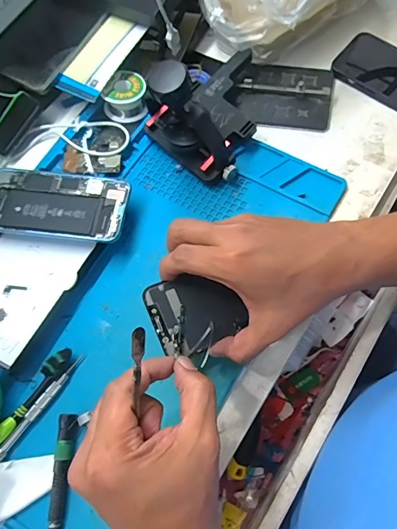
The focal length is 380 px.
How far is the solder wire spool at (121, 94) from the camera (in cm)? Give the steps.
Edge pixels: (124, 70), (124, 123)
True span ≈ 6.3 cm
Apparent span = 123 - 70 = 53 px
Distance from the camera = focal length · true span / apparent span = 380 · 6.3 / 53 = 45.2 cm
